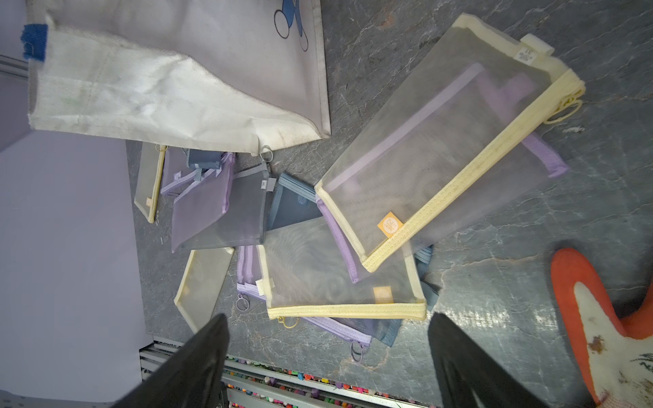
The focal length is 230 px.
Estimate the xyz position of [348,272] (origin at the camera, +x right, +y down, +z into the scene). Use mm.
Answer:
(25, 84, 278)

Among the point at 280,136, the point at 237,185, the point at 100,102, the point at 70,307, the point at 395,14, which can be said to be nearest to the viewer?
the point at 100,102

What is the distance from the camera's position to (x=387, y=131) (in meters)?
0.252

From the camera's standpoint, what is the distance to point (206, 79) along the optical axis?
0.590ft

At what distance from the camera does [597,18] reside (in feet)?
0.581

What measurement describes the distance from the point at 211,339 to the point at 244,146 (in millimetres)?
299

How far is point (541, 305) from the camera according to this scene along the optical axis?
198 mm

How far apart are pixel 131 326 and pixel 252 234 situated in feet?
1.983

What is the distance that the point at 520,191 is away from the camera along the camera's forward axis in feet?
0.640

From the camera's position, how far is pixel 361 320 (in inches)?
10.97

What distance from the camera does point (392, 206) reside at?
0.238 metres

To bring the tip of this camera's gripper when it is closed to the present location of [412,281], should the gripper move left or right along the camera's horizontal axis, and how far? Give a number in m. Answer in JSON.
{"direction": "right", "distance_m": 0.087}

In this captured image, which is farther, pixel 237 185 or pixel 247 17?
pixel 237 185

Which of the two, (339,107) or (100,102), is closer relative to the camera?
(100,102)

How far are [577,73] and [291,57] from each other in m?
0.256

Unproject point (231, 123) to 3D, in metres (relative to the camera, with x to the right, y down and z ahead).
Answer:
(-0.123, -0.090, 0.293)

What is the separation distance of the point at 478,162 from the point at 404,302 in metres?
0.147

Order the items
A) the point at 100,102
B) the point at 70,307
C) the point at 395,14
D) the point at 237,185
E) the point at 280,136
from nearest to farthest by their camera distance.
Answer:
the point at 100,102, the point at 395,14, the point at 280,136, the point at 237,185, the point at 70,307

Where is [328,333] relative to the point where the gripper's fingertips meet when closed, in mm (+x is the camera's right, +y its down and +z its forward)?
(0, 123, 220)

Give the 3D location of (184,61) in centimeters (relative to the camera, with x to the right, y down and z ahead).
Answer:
(-10.2, -9.1, 16.3)

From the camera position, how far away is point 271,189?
339 mm

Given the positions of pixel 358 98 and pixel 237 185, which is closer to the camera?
pixel 358 98

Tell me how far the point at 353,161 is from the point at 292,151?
4.32 inches

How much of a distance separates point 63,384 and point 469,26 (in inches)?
39.04

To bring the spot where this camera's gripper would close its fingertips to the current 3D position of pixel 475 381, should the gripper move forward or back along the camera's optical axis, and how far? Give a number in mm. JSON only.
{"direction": "back", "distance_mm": 28}

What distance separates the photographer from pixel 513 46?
19.1 cm

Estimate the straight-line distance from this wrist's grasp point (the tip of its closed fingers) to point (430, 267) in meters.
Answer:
0.185
